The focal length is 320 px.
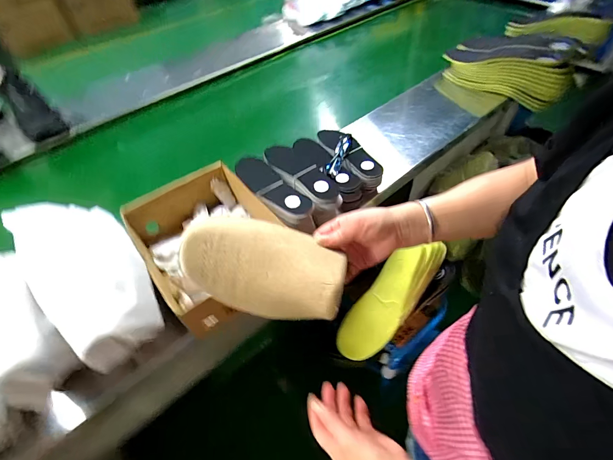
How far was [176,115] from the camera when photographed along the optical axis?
41.39 inches

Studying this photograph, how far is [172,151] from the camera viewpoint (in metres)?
1.11

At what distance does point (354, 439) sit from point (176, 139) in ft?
3.45

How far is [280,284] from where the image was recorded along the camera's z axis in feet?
1.09

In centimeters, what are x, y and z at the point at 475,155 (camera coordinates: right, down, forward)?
(80.8, -35.5, 150.4)

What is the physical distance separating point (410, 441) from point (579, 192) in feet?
1.78

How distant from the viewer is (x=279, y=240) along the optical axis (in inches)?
13.68

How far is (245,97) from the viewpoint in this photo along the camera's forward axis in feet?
3.56

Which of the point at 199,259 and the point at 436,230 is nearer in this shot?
the point at 199,259

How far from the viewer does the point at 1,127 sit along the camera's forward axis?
1.02m

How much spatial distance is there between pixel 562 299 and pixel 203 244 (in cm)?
30.6

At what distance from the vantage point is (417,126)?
84.9cm

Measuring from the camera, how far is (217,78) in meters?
1.15

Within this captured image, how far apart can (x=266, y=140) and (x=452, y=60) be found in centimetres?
67.0

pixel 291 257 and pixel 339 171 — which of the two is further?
pixel 339 171

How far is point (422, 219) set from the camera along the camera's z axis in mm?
379

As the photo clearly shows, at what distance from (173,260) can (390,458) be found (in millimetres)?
480

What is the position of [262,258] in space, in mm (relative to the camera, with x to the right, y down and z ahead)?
(-47, 30, 337)

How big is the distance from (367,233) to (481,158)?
1307 millimetres

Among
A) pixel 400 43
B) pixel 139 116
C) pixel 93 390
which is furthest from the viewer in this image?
pixel 400 43

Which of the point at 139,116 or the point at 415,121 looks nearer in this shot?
the point at 415,121

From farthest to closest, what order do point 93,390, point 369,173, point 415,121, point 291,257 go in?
point 415,121 > point 369,173 > point 93,390 > point 291,257

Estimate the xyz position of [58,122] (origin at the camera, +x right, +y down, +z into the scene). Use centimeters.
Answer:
(-78.6, -34.0, 100.0)
